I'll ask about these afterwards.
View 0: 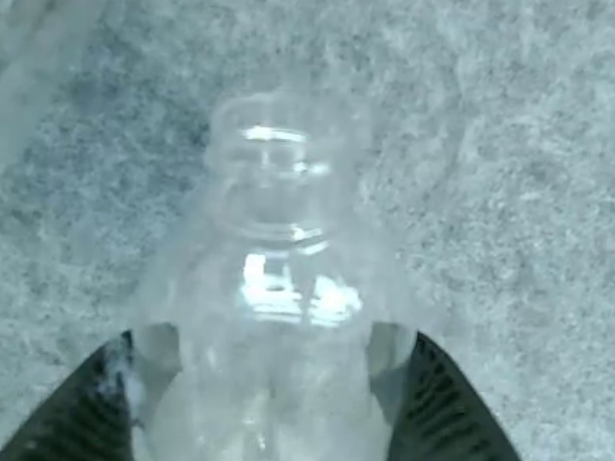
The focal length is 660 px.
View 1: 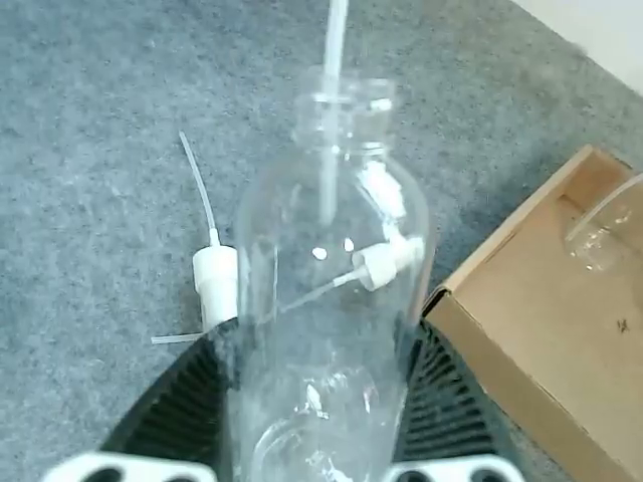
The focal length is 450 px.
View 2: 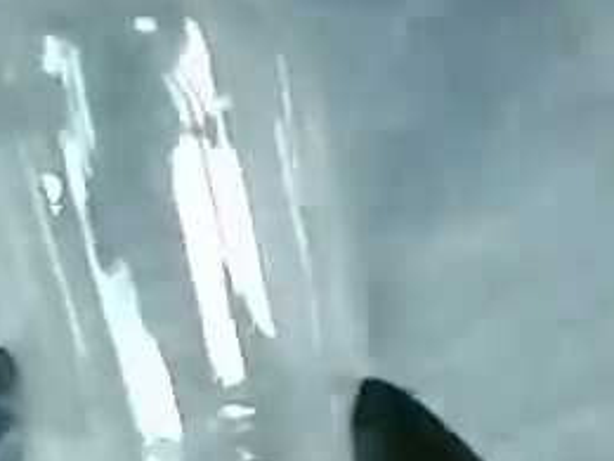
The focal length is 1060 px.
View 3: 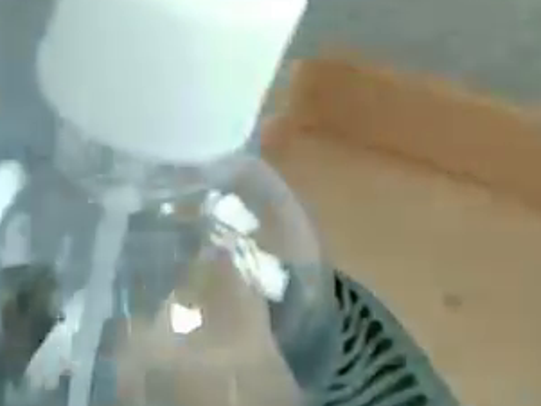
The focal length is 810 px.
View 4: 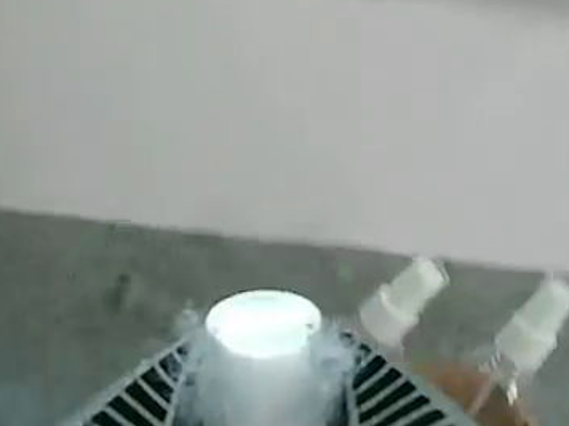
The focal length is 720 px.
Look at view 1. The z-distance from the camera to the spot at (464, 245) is 26.9 centimeters.
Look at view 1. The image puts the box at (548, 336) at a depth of 24.4 centimeters.
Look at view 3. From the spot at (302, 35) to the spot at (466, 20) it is 8.0 centimeters.
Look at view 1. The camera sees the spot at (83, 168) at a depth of 25.5 centimeters.
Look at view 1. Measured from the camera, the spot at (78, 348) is 20.4 centimeters away.
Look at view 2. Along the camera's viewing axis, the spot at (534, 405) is 16.1 centimeters out.
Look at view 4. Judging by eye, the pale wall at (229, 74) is 46.5 centimeters from the camera.
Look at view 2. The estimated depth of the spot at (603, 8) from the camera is 13.5 centimeters.
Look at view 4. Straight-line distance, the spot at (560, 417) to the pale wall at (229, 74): 30.7 centimeters.
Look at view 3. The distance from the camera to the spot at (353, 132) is 33.1 centimeters.
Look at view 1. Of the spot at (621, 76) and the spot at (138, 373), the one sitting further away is the spot at (621, 76).
